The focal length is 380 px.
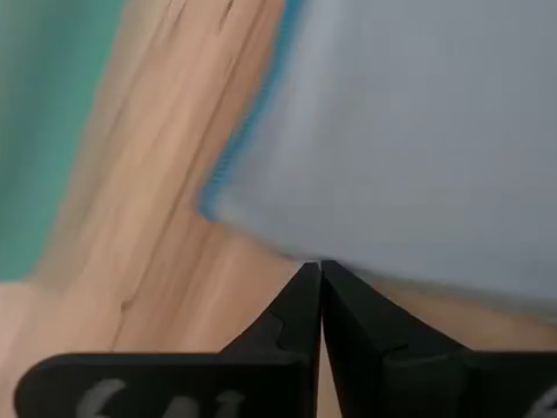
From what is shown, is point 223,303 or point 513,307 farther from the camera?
point 223,303

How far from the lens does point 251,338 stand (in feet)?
0.205

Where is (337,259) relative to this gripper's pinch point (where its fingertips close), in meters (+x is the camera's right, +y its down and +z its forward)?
(0.007, -0.004, 0.007)

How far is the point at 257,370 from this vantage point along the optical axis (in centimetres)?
3.5

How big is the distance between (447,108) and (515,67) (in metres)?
0.022

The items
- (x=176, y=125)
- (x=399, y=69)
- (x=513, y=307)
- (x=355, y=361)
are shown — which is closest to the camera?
(x=355, y=361)

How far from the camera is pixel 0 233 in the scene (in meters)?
0.166

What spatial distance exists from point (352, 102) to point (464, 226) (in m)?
0.054

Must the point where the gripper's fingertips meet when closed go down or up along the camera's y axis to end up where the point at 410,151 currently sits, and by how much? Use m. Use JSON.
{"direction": "up", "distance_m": 0.038}

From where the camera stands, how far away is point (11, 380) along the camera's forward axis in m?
0.165

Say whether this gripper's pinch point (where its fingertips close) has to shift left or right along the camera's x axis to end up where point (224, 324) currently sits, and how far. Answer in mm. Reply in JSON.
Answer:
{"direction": "left", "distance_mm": 30}

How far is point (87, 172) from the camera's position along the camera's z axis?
17.6 cm

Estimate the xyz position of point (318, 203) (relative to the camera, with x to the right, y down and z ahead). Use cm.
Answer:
(1.3, -0.2, 12.3)

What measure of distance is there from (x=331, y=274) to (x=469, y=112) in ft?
0.213

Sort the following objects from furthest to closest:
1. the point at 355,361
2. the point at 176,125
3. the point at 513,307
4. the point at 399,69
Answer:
the point at 176,125 → the point at 399,69 → the point at 513,307 → the point at 355,361

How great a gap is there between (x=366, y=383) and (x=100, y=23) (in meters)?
0.211

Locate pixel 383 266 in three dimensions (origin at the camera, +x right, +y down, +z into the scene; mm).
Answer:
(31, 17, 110)

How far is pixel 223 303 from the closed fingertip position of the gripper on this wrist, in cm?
4.0

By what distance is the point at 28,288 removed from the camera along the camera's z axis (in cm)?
17.5

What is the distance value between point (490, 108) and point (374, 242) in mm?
52

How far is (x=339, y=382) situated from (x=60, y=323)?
0.437 ft

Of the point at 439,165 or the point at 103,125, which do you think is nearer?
the point at 439,165

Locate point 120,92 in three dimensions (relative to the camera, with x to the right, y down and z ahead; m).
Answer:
(-0.076, -0.056, 0.181)

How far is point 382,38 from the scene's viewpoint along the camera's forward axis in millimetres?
128

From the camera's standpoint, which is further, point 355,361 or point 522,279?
point 522,279

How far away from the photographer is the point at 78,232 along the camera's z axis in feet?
0.556

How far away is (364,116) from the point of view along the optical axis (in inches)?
4.86
